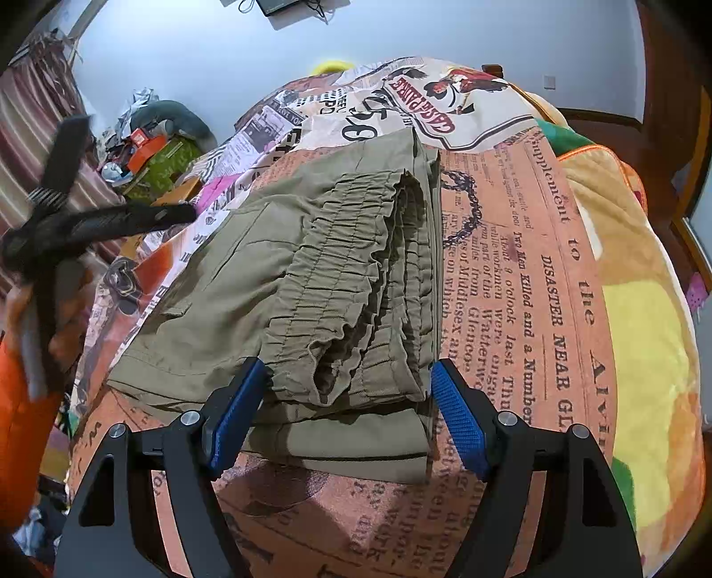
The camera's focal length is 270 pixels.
- the pants located at (337, 284) distance from lens: 13.3 centimeters.
- pixel (331, 475) depth from viewpoint: 9.9 centimeters.
- camera-to-pixel (285, 525) distance: 8.1 centimeters.
- Euclidean the pants located at (337, 284)–pixel (170, 170): 166.4 centimeters.
